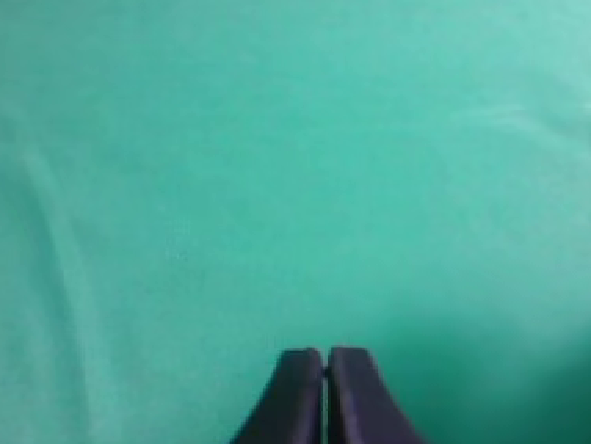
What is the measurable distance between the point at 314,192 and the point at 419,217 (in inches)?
1.66

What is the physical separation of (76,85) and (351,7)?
0.152 metres

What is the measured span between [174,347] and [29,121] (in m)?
0.158

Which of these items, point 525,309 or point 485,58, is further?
point 485,58

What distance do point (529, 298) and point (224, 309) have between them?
3.87 inches

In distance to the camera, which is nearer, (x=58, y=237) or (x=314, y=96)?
(x=58, y=237)

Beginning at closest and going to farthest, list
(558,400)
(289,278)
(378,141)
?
(558,400)
(289,278)
(378,141)

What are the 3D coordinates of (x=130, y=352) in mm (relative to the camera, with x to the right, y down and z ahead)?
(-51, 40, 241)

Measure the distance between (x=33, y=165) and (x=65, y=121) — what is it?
0.033 m

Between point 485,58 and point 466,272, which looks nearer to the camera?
point 466,272

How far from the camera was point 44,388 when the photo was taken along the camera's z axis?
0.761 ft

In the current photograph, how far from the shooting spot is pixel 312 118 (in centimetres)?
33.7

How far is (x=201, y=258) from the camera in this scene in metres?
0.272

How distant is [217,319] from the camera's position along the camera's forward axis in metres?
0.249

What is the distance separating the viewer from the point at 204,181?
0.308 m

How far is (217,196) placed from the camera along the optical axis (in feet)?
0.981

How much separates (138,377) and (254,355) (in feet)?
0.115

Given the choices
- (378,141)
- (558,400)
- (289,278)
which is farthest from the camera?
(378,141)

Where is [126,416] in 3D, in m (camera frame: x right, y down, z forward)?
(-0.048, 0.055, 0.222)

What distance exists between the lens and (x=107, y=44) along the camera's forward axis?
0.400 meters

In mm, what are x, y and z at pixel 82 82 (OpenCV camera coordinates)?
(-102, -67, 372)

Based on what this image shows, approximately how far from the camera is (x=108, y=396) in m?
0.228

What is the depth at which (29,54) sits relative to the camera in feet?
1.293
